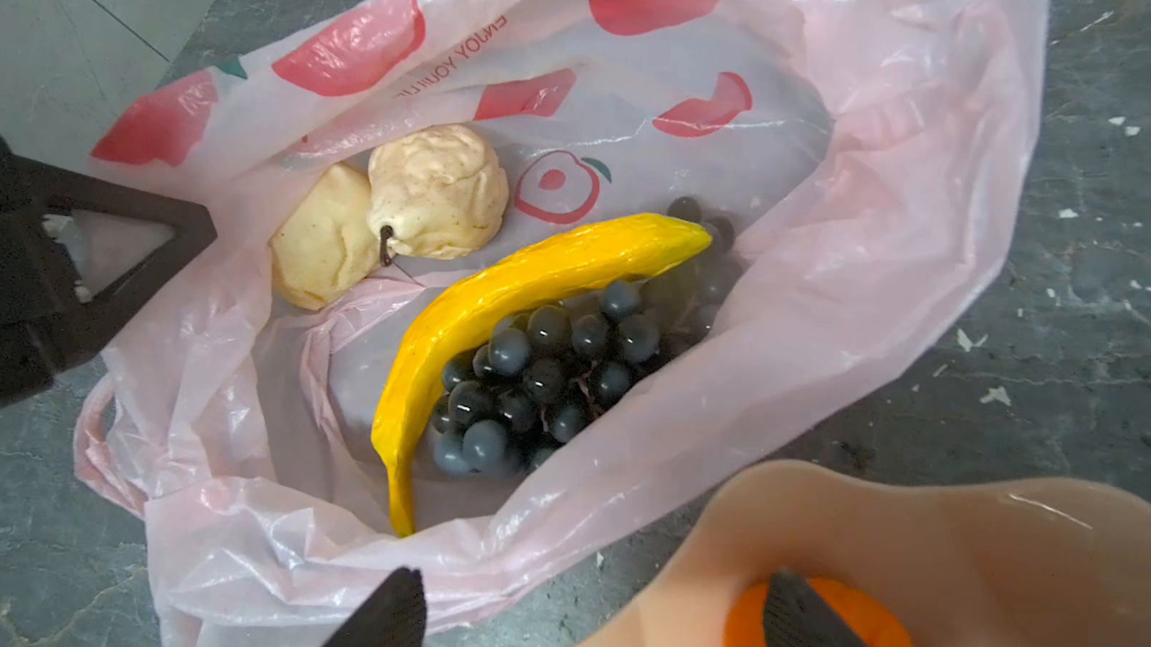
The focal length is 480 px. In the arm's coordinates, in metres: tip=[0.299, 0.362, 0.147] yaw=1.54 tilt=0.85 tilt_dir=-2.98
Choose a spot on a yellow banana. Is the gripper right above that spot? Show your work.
Yellow banana: at (517, 302)
Spot straight below the gripper: (655, 544)
Offset right in the image ≈ -0.059 m
Offset up in the image ≈ 0.101 m
Image right, in the arm's axes = (cos(yaw), sin(yaw)) = (cos(1.54), sin(1.54)) = (0.031, 1.000)
Image up, in the arm's axes = (-sin(yaw), cos(yaw)) = (-1.000, 0.031)
Move = offset right × image right + offset up × image up = -0.059 × (0.031, 1.000) + 0.101 × (-1.000, 0.031) = (-0.103, -0.056) m
Target = tip + move = (0.299, 0.362) + (-0.103, -0.056) = (0.196, 0.306) m
Distance to move = √((-0.103)² + (-0.056)²) = 0.117 m
Lined up (within 0.02 m)? 0.117 ≥ 0.02, so no
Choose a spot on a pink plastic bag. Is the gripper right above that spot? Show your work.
Pink plastic bag: at (908, 108)
Spot straight below the gripper: (655, 544)
Offset right in the image ≈ 0.093 m
Offset up in the image ≈ 0.123 m
Image right, in the arm's axes = (cos(yaw), sin(yaw)) = (cos(1.54), sin(1.54)) = (0.031, 1.000)
Image up, in the arm's axes = (-sin(yaw), cos(yaw)) = (-1.000, 0.031)
Move = offset right × image right + offset up × image up = 0.093 × (0.031, 1.000) + 0.123 × (-1.000, 0.031) = (-0.120, 0.097) m
Target = tip + move = (0.299, 0.362) + (-0.120, 0.097) = (0.179, 0.459) m
Distance to move = √((-0.120)² + 0.097²) = 0.154 m
Lined up (within 0.02 m)? 0.154 ≥ 0.02, so no
